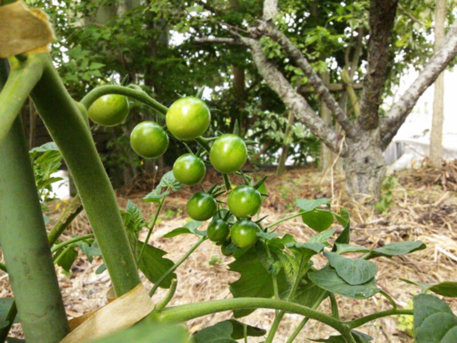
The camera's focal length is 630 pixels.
The distance between the lens and the green tomato at (188,118) is 14 inches.
The cluster of green tomatoes at (193,164) is more remote from the camera than the green stem at (87,172) by 4 inches.
The camera sees the tomato stem at (125,92) at a depth of 13 inches.
Out of the surface at (27,274) and the surface at (9,100), the one further from the camera is the surface at (27,274).
Between the surface at (312,293) and the surface at (245,228), the greater distance from the camera belongs to the surface at (312,293).
The Euclidean distance from the green tomato at (188,118) to the green stem at (87,172) measures 3 inches.
